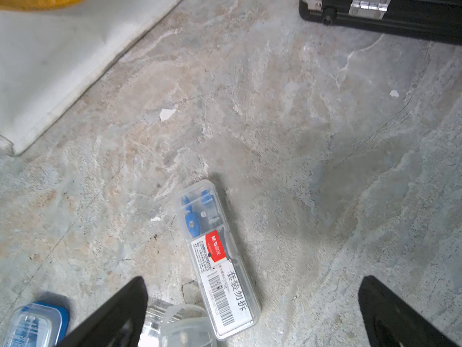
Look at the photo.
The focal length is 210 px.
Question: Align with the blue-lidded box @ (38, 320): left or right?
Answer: Hmm, left.

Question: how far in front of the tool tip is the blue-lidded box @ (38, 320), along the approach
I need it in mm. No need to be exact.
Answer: About 55 mm.

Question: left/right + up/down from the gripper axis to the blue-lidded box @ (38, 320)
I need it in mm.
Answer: Move 199 mm to the left and 121 mm down.

